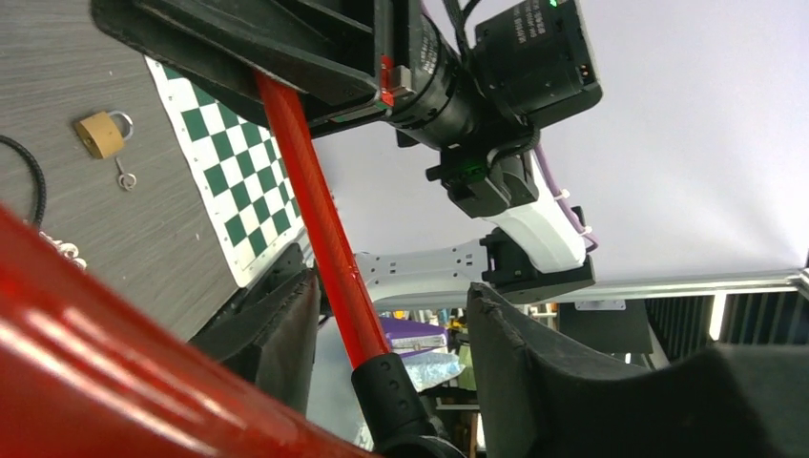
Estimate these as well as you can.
1. Measure the sideways offset of the brass padlock from the jaws. Answer in cm.
27.8 left
2. How deep is the brass padlock relative to the fingertips, in the gripper's pointing direction in cm?
23.0
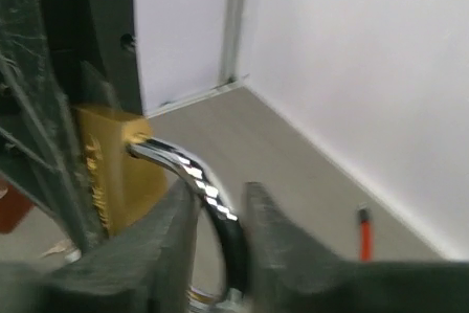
3. Measure the sideways offset of the small brass padlock at [128, 179] from the jaws. Answer in cm.
2.8 left
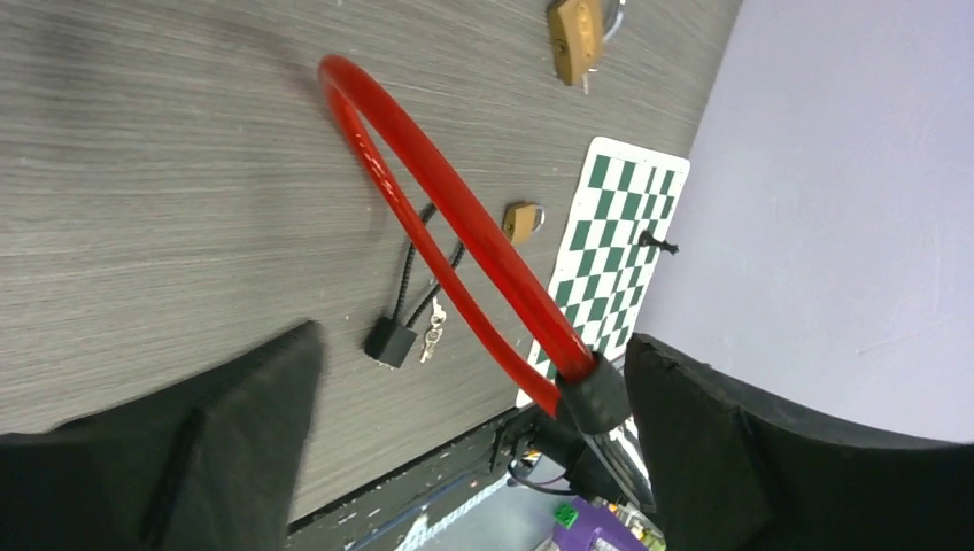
4. Measure the sideways offset of the smaller brass padlock at [525, 212] from the jaws. Answer in cm.
3.9 right
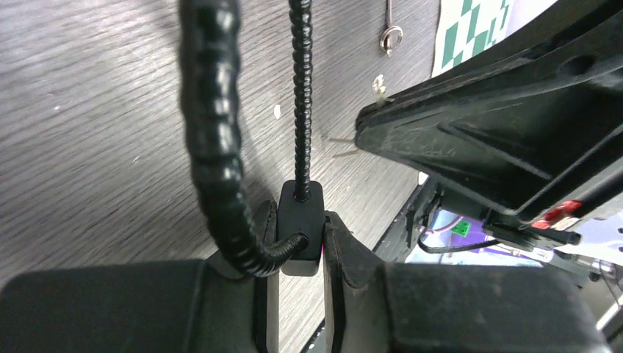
5. Measure the sideways offset of the key from the jaws. Answer in cm.
5.3 right
